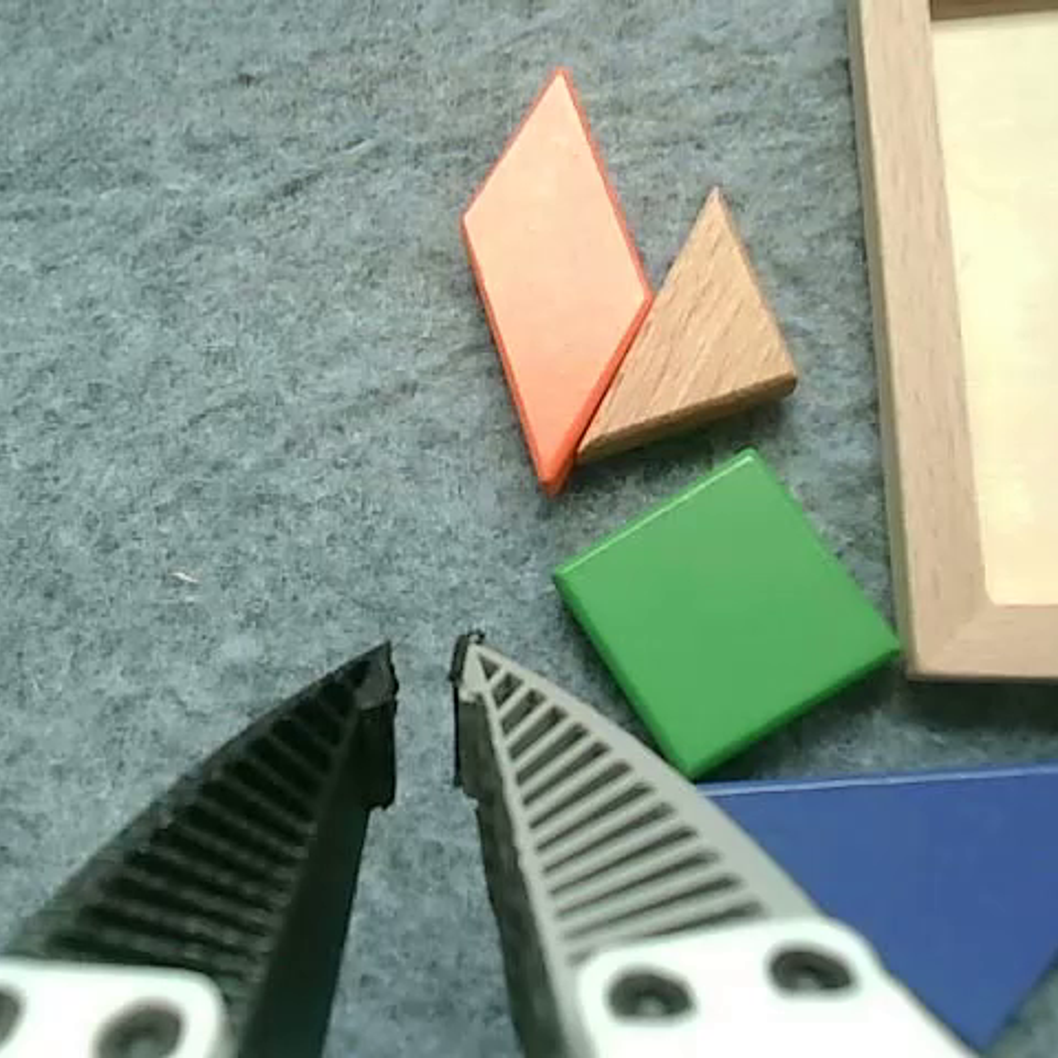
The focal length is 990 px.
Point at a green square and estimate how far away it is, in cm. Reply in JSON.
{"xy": [726, 607], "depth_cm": 14.0}
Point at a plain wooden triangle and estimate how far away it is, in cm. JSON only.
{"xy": [697, 340], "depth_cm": 15.0}
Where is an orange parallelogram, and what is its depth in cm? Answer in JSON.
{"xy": [558, 274], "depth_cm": 15.7}
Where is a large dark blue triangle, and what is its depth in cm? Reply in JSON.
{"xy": [935, 862], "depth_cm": 12.7}
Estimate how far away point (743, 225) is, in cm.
16.4
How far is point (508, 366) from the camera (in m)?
0.15
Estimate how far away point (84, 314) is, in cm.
18.5
